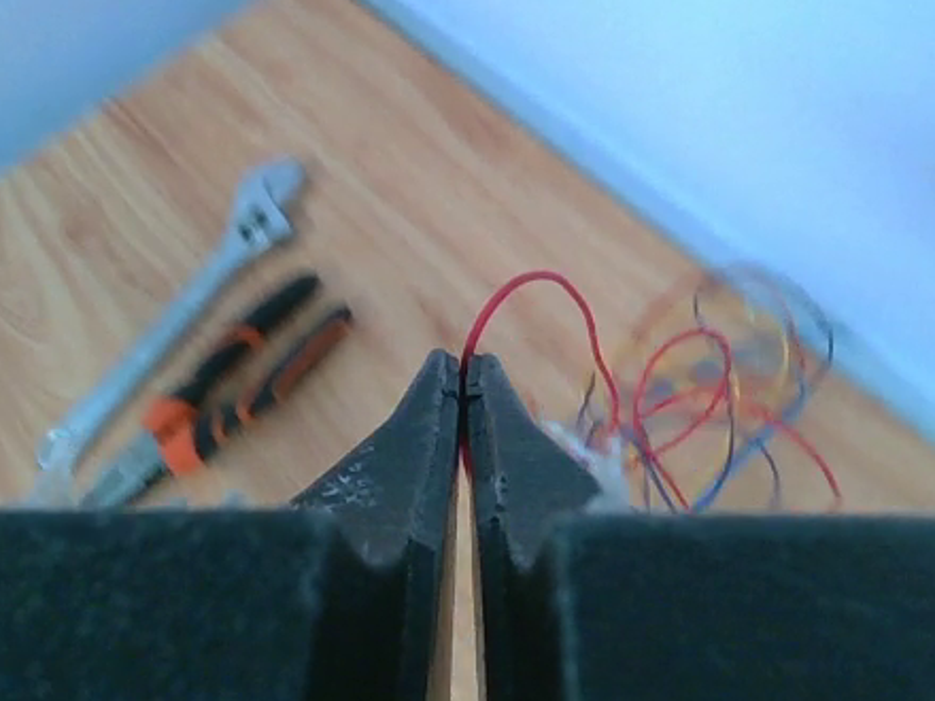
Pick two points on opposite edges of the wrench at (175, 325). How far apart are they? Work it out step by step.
Real size ≈ 24.0 cm
Edge pixels: (65, 468), (300, 163)
Size in pixels = sqrt((300 - 65)^2 + (468 - 163)^2) = 385 px
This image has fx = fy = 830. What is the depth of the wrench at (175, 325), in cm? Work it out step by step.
Depth = focal length * real size / size in pixels = 830 * 24.0 / 385 = 51.7 cm
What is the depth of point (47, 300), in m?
0.56
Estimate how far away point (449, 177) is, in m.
0.55
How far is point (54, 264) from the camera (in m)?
0.58
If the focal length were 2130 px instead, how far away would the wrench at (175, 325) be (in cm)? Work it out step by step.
Depth = focal length * real size / size in pixels = 2130 * 24.0 / 385 = 132.8 cm
